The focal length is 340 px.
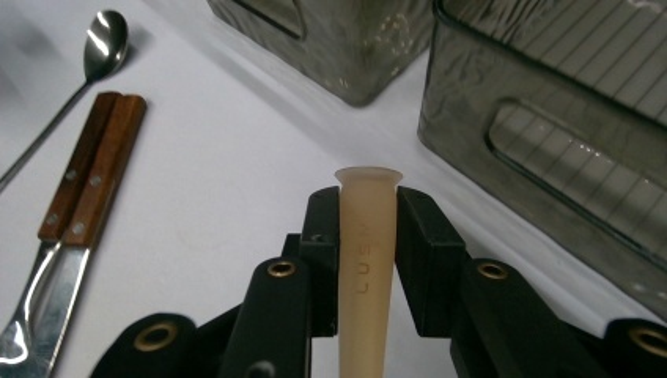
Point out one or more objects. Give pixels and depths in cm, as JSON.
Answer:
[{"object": "pale beige plastic spoon", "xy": [365, 207], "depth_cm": 8.9}]

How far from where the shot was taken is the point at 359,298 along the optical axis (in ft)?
0.276

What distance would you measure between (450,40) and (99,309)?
194 millimetres

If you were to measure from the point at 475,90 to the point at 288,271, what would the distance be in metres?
0.093

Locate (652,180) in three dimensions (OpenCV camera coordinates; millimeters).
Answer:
(85, -2, 91)

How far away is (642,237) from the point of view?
0.457ft

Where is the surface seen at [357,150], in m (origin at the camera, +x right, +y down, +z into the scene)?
(0.013, -0.020, 0.181)

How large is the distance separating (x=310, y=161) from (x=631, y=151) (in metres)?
0.130

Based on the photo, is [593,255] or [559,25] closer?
[593,255]

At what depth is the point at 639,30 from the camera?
18.2 centimetres

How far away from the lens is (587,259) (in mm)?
135

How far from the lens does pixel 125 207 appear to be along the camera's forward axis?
19.0 cm

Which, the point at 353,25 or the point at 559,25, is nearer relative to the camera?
the point at 353,25

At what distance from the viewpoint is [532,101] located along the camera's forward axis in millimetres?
103

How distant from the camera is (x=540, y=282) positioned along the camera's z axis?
0.141 m

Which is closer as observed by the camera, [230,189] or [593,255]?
[593,255]

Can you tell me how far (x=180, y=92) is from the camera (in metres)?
0.221

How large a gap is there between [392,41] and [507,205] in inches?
3.78
